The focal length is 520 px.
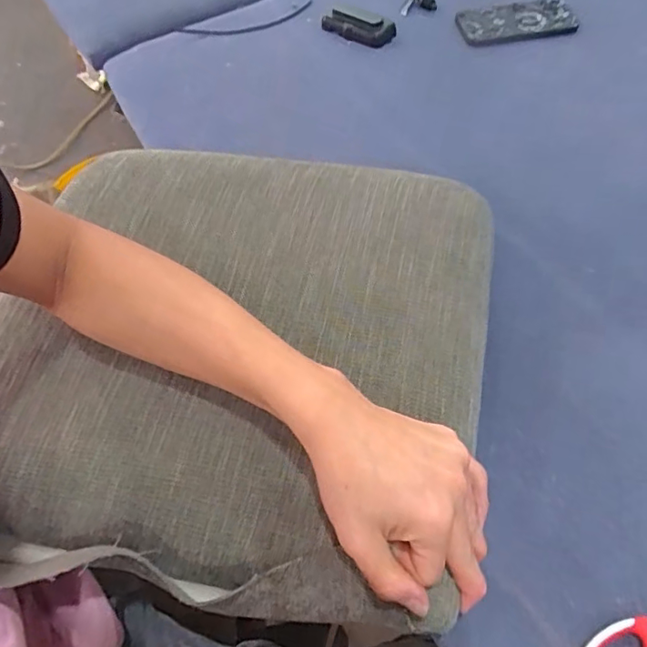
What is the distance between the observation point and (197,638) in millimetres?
487

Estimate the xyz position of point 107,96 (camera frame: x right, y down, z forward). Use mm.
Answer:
(-905, -959, 2175)

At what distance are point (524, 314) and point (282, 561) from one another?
0.302 metres

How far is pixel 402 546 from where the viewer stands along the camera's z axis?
1.079 ft

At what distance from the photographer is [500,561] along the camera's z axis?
38.3 centimetres

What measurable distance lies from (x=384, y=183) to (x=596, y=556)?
1.147ft

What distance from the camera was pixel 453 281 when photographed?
42.1 cm

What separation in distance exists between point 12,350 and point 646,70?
2.538ft

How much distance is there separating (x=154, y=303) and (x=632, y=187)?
0.504m

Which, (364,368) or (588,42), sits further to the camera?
(588,42)

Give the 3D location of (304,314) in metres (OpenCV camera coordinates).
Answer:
(-0.015, -0.008, 0.432)

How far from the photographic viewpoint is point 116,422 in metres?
0.418

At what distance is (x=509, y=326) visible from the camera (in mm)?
477

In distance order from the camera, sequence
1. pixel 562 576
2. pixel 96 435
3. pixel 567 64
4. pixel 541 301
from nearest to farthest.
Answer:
pixel 562 576, pixel 96 435, pixel 541 301, pixel 567 64

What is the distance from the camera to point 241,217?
49.7 cm

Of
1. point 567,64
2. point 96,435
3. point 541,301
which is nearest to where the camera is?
point 96,435

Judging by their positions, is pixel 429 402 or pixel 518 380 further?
pixel 518 380

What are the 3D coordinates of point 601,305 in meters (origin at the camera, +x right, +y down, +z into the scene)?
(0.265, -0.018, 0.482)

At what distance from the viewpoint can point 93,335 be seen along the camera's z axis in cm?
41.4

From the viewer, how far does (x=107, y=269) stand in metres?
0.390

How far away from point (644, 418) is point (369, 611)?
268 millimetres

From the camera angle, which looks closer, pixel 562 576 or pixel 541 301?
pixel 562 576

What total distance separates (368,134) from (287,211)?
225mm
